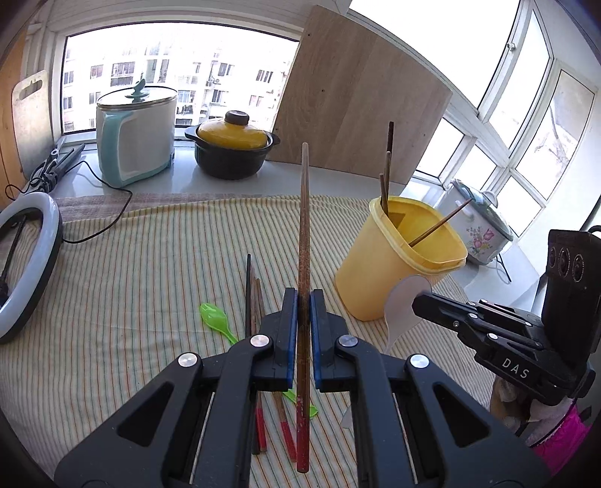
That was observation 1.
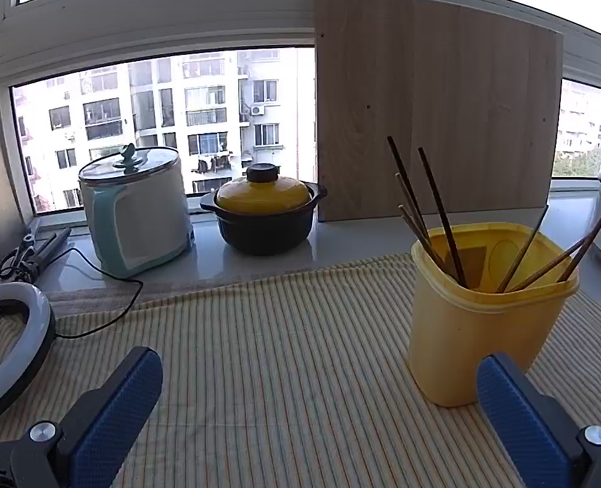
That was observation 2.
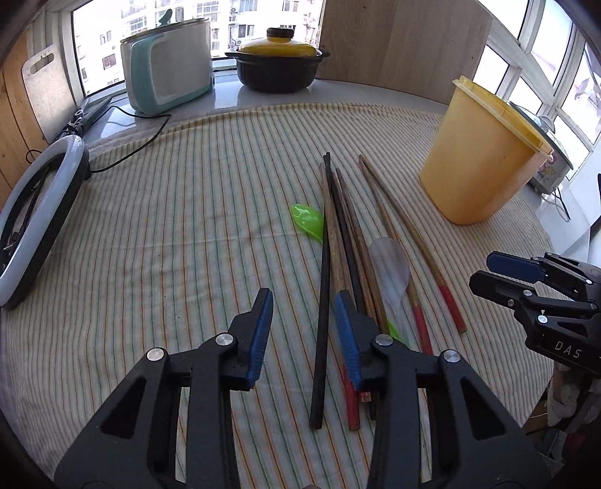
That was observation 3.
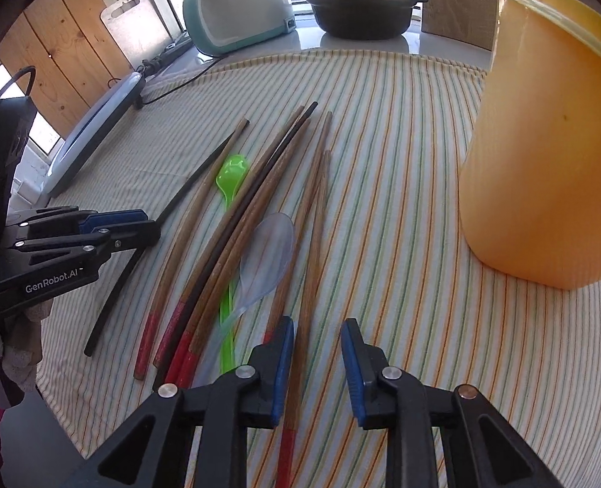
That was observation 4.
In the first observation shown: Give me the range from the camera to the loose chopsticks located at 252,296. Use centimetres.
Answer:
around 27.3 cm
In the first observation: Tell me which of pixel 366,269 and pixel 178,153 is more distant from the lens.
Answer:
pixel 178,153
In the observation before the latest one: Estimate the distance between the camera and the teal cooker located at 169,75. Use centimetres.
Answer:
around 24.1 cm
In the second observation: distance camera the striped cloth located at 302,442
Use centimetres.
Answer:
around 29.7 cm
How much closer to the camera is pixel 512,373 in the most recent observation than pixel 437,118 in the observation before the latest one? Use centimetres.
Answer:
30.8 cm
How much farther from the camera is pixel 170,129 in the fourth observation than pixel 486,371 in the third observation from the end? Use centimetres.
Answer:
14.1 cm
